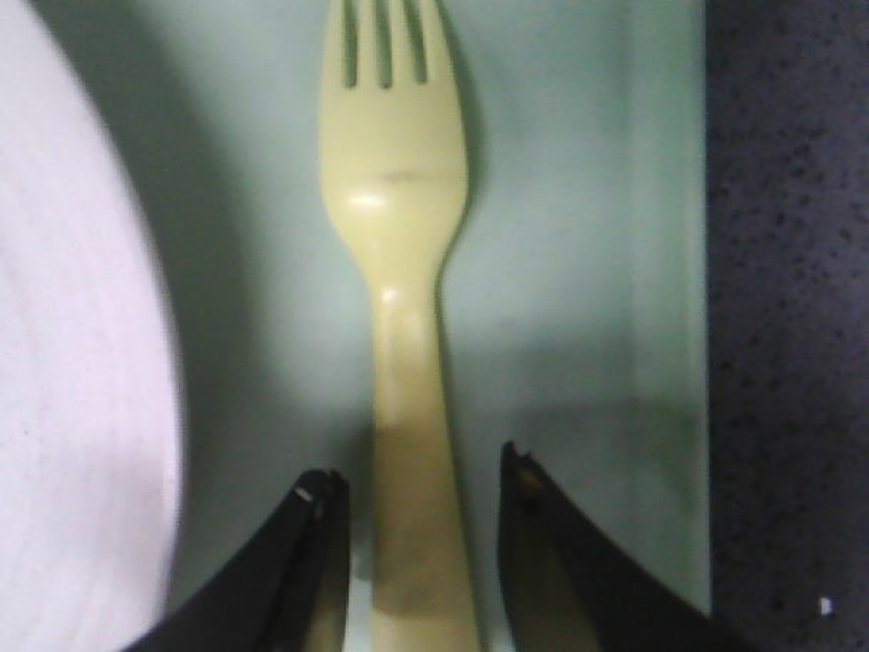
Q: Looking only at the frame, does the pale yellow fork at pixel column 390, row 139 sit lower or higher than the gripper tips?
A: higher
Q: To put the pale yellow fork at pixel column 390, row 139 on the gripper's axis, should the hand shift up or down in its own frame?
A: up
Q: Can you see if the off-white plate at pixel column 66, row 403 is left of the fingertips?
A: yes
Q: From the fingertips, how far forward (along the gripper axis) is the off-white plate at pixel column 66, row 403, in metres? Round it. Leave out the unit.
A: 0.02
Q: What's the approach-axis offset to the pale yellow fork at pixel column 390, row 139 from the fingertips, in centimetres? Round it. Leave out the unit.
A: 3
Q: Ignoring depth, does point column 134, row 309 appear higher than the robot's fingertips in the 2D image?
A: yes
